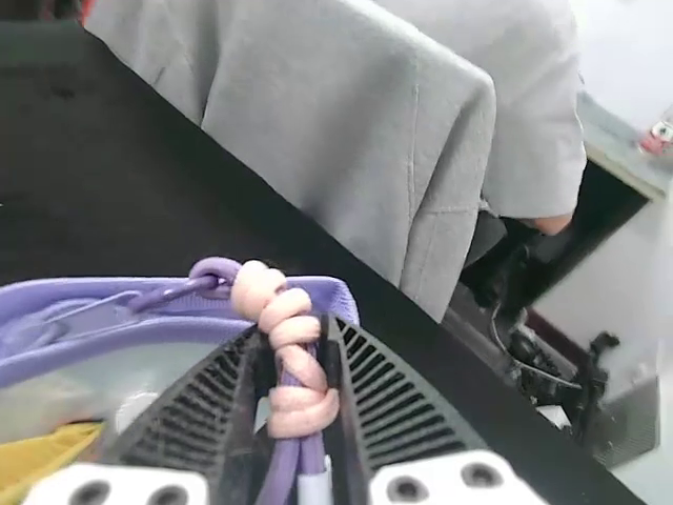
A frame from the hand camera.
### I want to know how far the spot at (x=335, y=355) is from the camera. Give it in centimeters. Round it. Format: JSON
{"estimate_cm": 12}

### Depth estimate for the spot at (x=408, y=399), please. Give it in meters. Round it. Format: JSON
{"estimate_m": 0.10}

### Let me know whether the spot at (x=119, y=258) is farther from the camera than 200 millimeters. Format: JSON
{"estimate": true}

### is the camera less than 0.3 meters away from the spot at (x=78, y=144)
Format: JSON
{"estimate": false}

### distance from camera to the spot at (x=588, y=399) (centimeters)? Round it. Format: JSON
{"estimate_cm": 139}

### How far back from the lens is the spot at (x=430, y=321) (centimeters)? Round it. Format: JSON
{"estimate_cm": 49}

